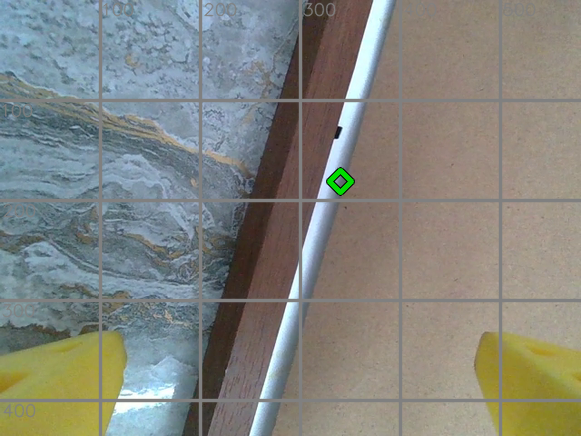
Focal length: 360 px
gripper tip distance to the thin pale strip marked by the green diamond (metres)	0.07
